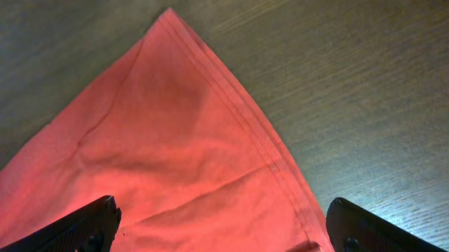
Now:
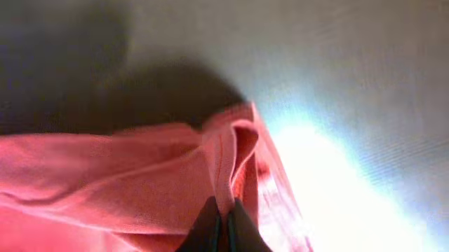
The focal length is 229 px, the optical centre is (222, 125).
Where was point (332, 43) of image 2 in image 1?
[360, 108]
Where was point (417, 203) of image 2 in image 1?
out of view
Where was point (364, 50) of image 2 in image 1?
[397, 112]
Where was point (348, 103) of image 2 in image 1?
[392, 166]
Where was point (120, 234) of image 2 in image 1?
out of view
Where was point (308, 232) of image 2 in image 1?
out of view
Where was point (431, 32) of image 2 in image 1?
out of view
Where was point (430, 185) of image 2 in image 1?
out of view
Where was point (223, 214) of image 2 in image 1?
on the gripper
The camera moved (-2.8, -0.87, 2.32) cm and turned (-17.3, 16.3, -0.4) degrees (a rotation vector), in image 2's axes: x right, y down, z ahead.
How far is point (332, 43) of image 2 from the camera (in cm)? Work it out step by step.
In image 1: (360, 108)
Lens distortion: small
With the camera's turn undone = (360, 108) rotated by (17.3, -16.3, 0.4) degrees = (288, 42)
Parallax in x = 288 − 332 = -44 px
Pixels from centre = 288 − 222 = 66 px
Depth = (focal length × move right − pixels from centre × move ahead) ÷ parallax = (229 × (-2.8) − 66 × 2.32) ÷ (-44) = (-641.2 − 153.12) ÷ (-44) = -794.32 ÷ (-44) = 18.1 cm
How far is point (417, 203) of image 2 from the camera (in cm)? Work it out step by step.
In image 1: out of view, so can't triangulate
Depth ≈ 25.9 cm
